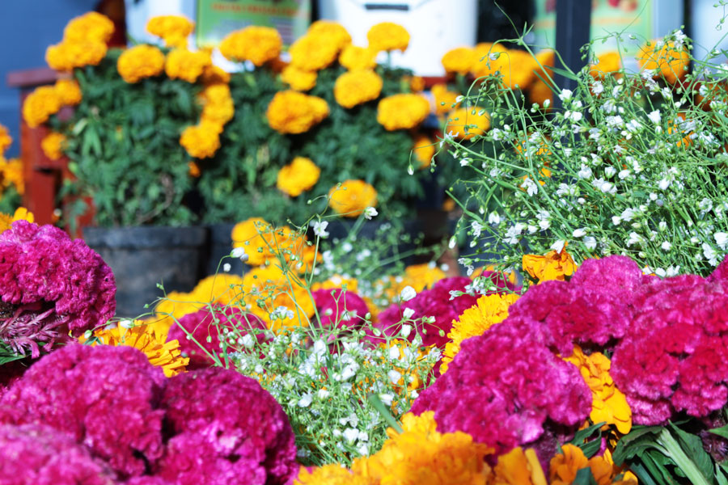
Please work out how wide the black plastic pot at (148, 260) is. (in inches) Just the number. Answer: 6.3
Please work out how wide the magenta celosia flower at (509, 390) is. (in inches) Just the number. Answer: 4.1
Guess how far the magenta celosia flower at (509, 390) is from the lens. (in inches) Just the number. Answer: 27.6
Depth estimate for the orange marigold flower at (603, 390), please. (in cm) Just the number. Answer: 74.8
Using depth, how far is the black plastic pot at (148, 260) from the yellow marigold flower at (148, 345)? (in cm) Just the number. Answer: 100.7
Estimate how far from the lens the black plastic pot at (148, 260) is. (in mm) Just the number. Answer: 1843
